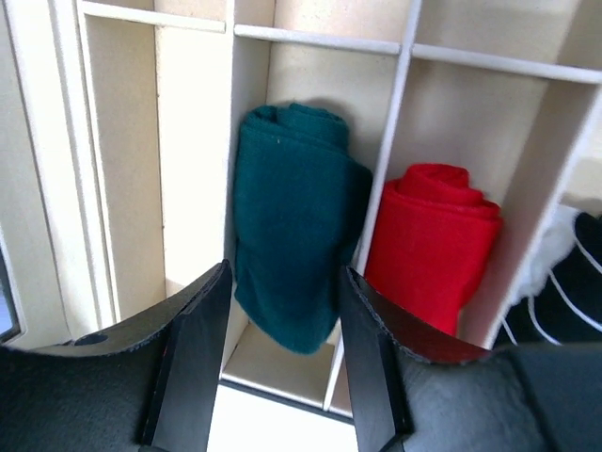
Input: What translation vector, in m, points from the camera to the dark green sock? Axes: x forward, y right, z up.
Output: [0.139, -0.003, 0.004]
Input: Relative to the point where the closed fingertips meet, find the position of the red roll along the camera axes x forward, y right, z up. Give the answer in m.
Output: [-0.017, 0.054, 0.015]
